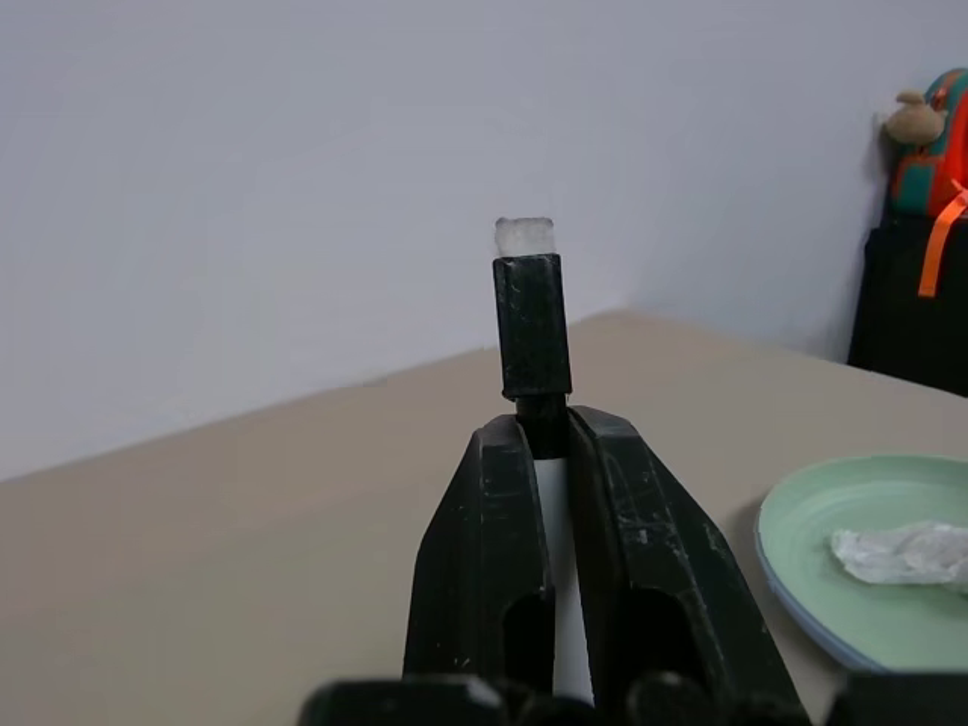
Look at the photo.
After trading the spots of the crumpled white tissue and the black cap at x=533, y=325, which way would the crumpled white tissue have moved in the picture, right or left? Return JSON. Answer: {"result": "left"}
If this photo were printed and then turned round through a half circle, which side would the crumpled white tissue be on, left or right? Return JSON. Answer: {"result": "left"}
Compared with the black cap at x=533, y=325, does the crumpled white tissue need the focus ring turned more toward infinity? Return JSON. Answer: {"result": "yes"}
